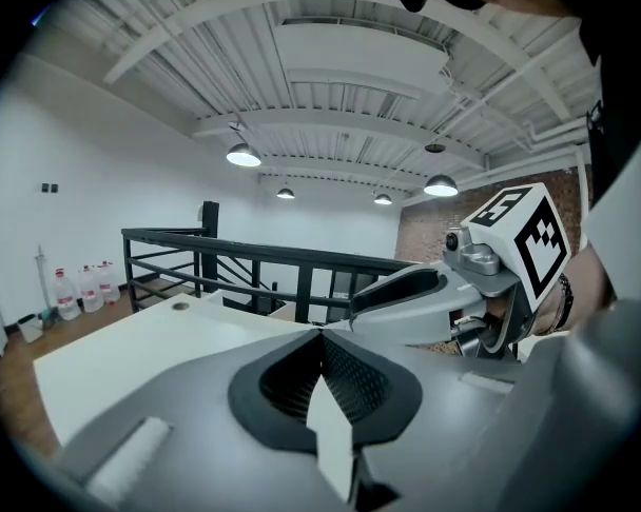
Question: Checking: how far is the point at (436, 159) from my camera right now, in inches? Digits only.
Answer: 109

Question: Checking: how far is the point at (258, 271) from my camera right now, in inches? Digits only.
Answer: 137

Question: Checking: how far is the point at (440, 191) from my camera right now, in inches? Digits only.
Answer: 79

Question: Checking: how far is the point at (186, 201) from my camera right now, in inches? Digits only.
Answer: 98

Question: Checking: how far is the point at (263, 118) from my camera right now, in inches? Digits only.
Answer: 80

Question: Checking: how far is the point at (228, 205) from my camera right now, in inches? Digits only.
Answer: 156

